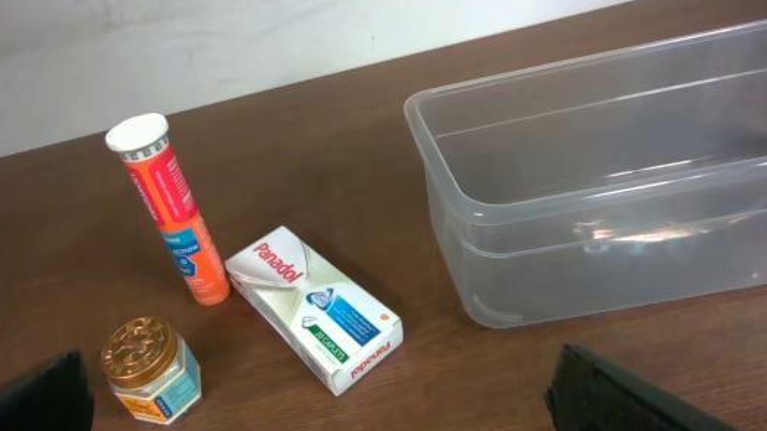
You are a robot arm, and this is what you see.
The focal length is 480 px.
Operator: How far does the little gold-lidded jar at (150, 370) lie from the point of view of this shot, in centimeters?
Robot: 24.2
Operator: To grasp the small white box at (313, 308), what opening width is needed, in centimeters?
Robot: 5.3
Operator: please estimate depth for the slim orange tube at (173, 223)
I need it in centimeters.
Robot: 28.8
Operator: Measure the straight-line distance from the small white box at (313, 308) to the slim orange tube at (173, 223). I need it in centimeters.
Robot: 9.8
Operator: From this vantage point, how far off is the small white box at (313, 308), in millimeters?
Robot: 280
